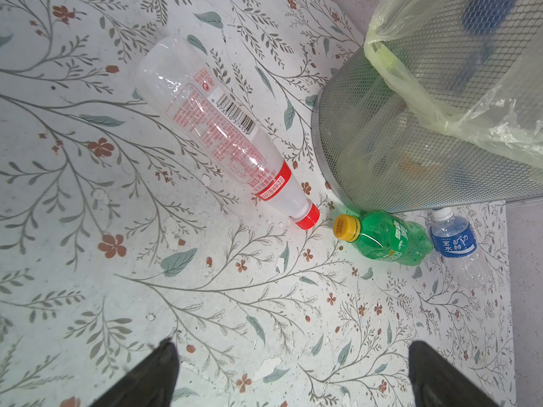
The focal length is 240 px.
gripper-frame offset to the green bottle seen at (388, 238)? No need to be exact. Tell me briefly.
It's 110 millimetres right, 72 millimetres down and 196 millimetres forward.
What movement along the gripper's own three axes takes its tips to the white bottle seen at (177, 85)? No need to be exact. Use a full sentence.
The move is 89 millimetres left, 87 millimetres up and 138 millimetres forward.
